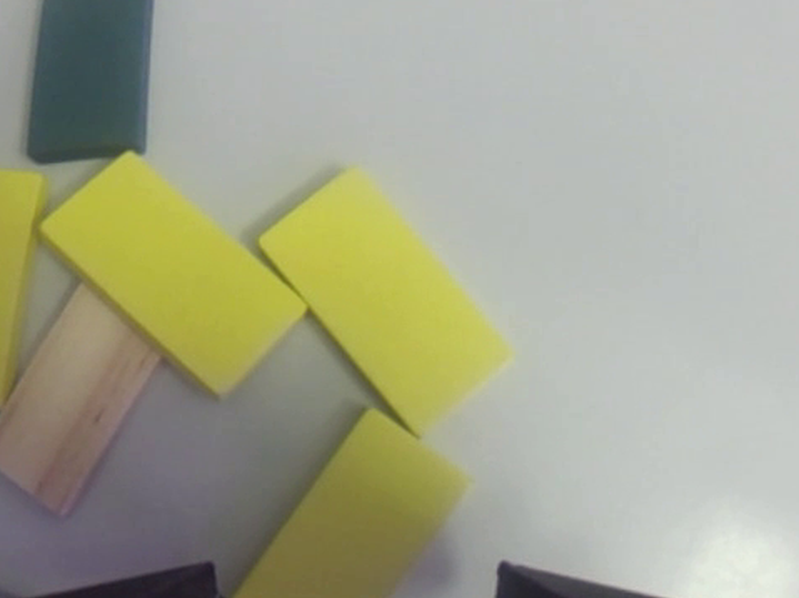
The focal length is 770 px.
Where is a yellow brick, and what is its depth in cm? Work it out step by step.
Location: (362, 512)
Opposite edges: (295, 508), (398, 582)
Apparent size = √((398 − 295)² + (582 − 508)²) = 127 px
True size ≈ 2.1 cm
Depth = focal length × true size / apparent size = 770 × 2.1 / 127 = 12.7 cm
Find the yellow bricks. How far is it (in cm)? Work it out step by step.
Location: (169, 274)
Opposite edges: (127, 319), (214, 223)
Apparent size = √((214 − 127)² + (319 − 223)²) = 130 px
True size ≈ 2.1 cm
Depth = focal length × true size / apparent size = 770 × 2.1 / 130 = 12.4 cm
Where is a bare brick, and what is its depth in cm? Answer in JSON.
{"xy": [69, 398], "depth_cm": 12.0}
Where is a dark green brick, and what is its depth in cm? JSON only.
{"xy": [90, 55], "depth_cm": 12.1}
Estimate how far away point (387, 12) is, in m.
0.130
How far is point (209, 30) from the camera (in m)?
0.128
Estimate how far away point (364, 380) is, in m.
0.126
